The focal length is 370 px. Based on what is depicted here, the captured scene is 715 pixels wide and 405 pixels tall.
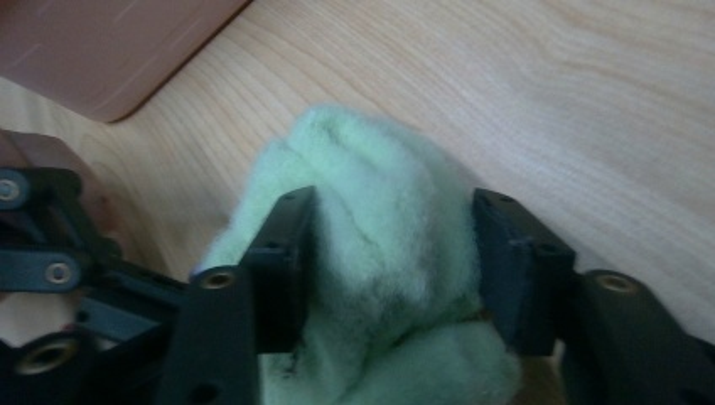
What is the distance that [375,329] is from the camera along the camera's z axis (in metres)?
0.08

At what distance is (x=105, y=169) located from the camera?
0.20 meters

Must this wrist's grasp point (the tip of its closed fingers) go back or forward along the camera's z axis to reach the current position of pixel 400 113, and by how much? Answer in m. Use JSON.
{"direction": "forward", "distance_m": 0.029}

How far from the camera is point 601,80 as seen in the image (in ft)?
0.38

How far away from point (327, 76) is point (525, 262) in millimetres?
124

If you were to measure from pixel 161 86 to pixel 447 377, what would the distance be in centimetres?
21.6

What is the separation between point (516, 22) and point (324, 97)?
0.08 meters

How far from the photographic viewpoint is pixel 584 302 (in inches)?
2.49

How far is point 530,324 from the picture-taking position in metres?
0.07

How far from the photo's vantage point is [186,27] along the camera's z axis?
0.20m

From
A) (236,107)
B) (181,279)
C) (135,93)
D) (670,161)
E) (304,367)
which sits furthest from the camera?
(135,93)

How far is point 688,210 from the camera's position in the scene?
0.314 feet

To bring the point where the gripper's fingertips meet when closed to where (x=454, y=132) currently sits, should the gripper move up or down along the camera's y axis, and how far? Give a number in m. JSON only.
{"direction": "up", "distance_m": 0.031}

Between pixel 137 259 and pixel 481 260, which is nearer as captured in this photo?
pixel 481 260

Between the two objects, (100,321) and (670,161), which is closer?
(100,321)

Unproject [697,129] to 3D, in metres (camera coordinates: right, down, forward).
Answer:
(0.095, -0.020, 0.102)

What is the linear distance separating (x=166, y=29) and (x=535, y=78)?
18.0 cm

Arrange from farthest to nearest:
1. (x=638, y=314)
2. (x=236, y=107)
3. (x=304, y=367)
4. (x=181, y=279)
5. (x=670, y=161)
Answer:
(x=236, y=107)
(x=181, y=279)
(x=670, y=161)
(x=304, y=367)
(x=638, y=314)

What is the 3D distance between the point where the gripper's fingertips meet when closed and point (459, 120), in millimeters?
49

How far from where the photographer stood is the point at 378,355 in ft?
0.27

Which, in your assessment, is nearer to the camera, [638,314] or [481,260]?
[638,314]

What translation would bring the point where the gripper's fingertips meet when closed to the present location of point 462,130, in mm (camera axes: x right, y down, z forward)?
(28, -32, 17)

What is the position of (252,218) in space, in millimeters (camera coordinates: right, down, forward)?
(-28, 4, 99)

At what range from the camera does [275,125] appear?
0.540ft

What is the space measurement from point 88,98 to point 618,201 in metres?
0.24

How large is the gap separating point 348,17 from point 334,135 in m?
0.10

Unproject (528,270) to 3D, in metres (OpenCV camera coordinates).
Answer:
(0.032, 0.013, 0.069)
